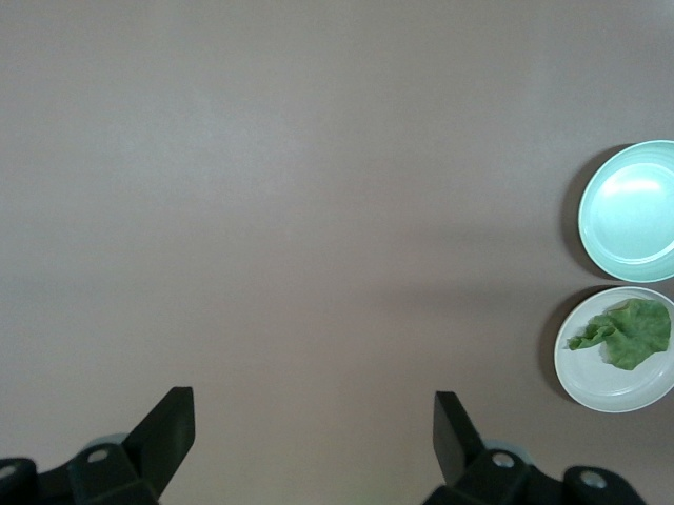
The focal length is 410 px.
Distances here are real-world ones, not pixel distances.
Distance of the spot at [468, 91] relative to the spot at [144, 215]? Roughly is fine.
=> 20 in
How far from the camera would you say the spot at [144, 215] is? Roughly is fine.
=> 24 in
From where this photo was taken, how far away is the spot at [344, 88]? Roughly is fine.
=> 22 in
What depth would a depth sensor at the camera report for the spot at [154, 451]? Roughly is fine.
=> 5 in
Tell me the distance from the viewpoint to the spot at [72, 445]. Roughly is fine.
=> 27 in
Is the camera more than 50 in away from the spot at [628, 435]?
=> no
